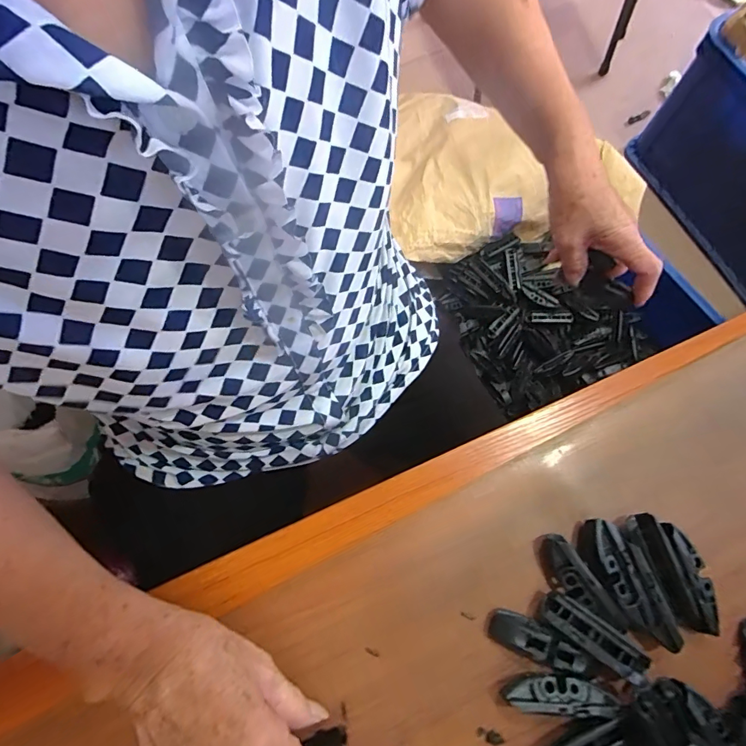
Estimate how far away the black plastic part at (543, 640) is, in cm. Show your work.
Edges: (488, 617), (591, 669)
Physical span ≈ 7.8 cm
Apparent span = √((591 - 488)² + (669 - 617)²) = 115 px
Focal length ≈ 440 px
Depth = focal length · physical span / apparent span = 440 · 7.8 / 115 = 29.8 cm
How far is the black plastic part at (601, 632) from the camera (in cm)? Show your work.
Edges: (543, 598), (646, 673)
Physical span ≈ 8.6 cm
Apparent span = √((646 - 543)² + (673 - 598)²) = 127 px
Depth = focal length · physical span / apparent span = 440 · 8.6 / 127 = 29.8 cm
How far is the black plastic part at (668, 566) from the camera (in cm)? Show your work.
Edges: (645, 513), (716, 636)
Physical span ≈ 10.0 cm
Apparent span = √((716 - 645)² + (636 - 513)²) = 142 px
Depth = focal length · physical span / apparent span = 440 · 10.0 / 142 = 31.0 cm
